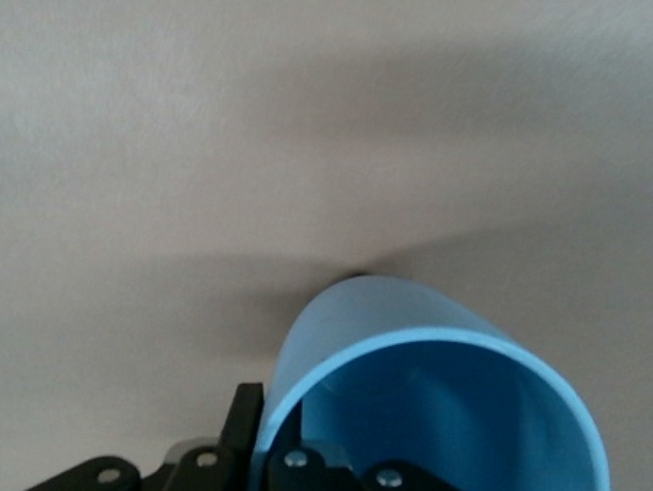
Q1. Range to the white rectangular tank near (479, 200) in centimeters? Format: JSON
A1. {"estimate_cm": null}

Q2. Where in the image do you see the blue cup, and how far from the camera (in centimeters)? Format: JSON
A2. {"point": [442, 417], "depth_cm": 20.4}

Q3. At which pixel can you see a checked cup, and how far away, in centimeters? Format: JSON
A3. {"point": null, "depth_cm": null}

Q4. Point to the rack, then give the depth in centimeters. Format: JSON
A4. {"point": null, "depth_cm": null}

